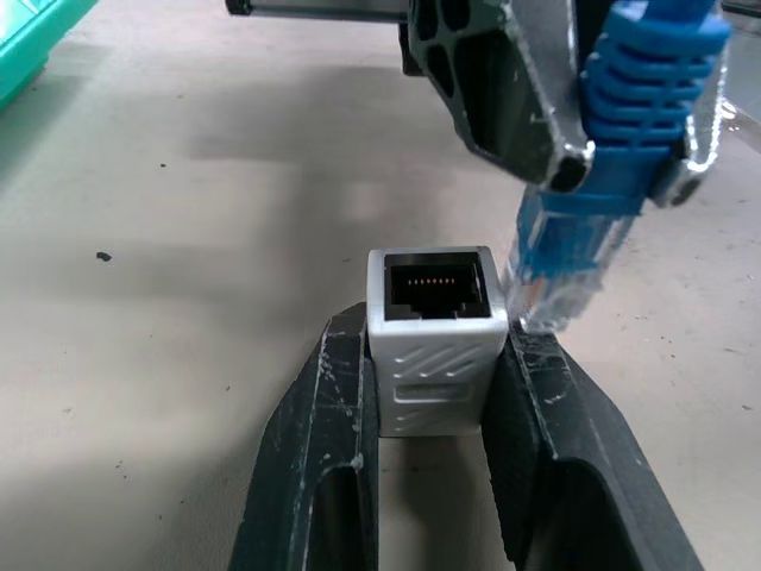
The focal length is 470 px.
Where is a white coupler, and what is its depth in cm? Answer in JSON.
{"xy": [431, 339], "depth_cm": 7.3}
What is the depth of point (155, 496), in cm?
8.1
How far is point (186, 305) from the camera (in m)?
0.108
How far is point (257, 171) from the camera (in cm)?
14.8
